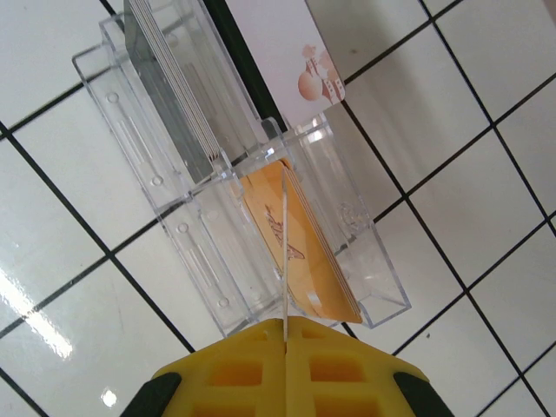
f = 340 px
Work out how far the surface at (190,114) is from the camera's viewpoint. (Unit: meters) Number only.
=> 0.163
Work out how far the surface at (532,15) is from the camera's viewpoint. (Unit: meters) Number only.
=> 0.285
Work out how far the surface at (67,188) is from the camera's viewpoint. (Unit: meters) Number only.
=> 0.225
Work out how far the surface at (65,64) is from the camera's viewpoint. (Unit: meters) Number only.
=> 0.221
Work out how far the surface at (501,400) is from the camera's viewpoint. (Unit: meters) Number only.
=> 0.302
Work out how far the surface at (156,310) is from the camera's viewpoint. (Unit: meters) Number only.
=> 0.241
